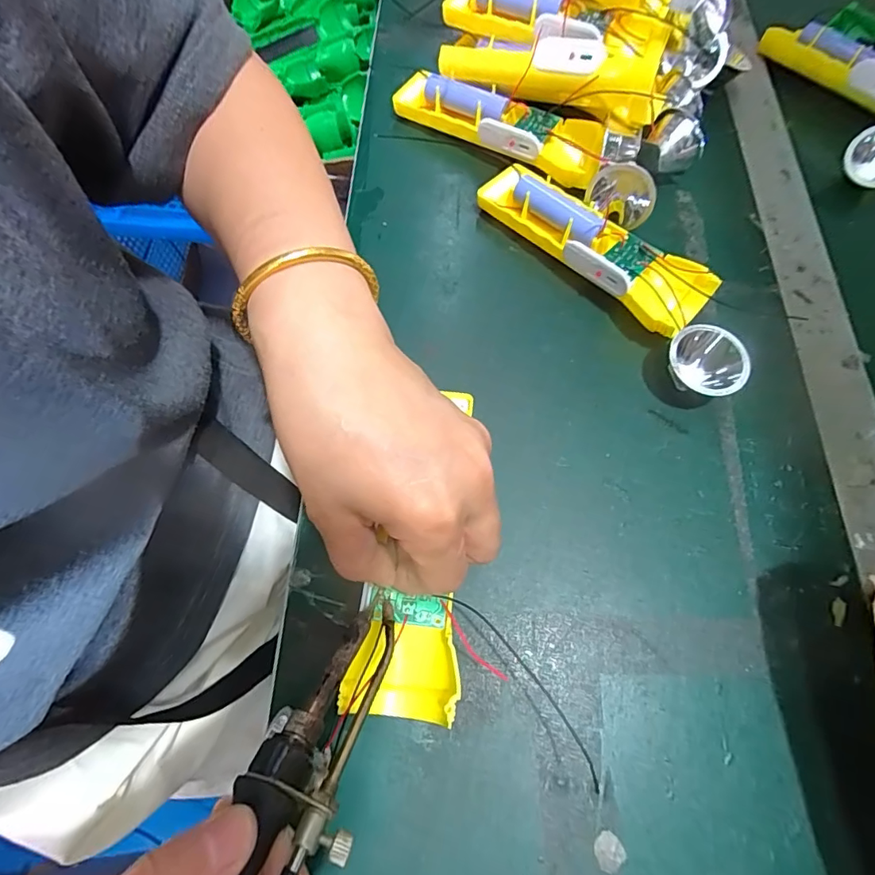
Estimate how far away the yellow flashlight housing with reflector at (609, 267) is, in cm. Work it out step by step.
Edges: (513, 164), (749, 379)
True size ≈ 20.8 cm
Size in the image = √((749 - 513)² + (379 - 164)²) = 319 px
Focal length ≈ 470 px
Distance = focal length · true size / size in the image = 470 · 20.8 / 319 = 30.6 cm
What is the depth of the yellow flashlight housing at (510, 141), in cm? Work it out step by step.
Edges: (392, 97), (601, 161)
True size ≈ 16.5 cm
Size in the image = √((601 - 392)² + (161 - 97)²) = 219 px
Distance = focal length · true size / size in the image = 470 · 16.5 / 219 = 35.4 cm
